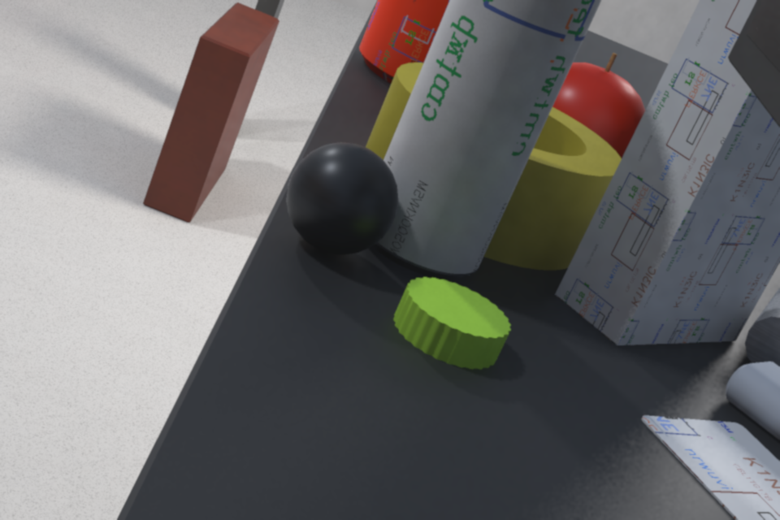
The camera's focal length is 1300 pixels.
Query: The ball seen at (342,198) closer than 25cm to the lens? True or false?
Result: False
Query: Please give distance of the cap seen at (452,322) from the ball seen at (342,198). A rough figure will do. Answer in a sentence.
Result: The cap seen at (452,322) and the ball seen at (342,198) are 6cm apart.
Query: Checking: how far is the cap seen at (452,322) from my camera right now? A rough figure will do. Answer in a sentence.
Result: The range from the camera to the cap seen at (452,322) is 46cm.
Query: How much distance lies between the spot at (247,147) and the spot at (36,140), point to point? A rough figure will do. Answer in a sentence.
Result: The spot at (36,140) lies at a distance from the spot at (247,147) of about 49cm.
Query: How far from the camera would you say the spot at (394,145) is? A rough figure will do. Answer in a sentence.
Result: The z-distance from the camera to the spot at (394,145) is 52cm.
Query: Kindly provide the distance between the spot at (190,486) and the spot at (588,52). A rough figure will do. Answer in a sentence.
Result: The segment joining the spot at (190,486) and the spot at (588,52) has a length of 82cm.
